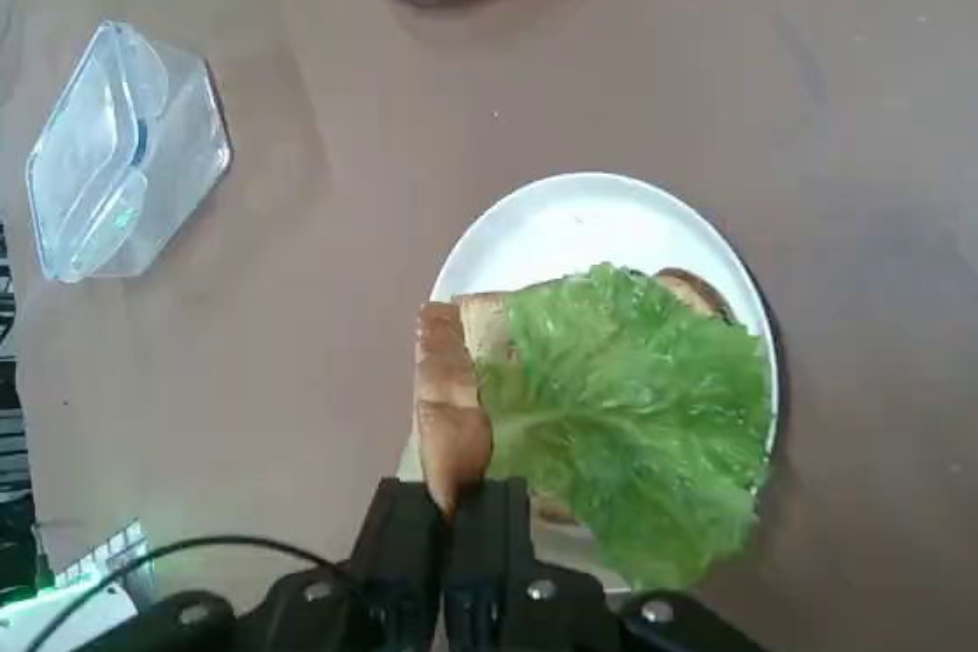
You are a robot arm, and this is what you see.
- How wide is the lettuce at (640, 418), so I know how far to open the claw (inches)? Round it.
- About 5 in.
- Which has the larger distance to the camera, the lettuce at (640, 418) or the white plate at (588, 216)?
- The white plate.
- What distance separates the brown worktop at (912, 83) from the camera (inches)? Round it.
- About 10 in.
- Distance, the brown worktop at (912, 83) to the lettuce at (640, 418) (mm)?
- About 157 mm.
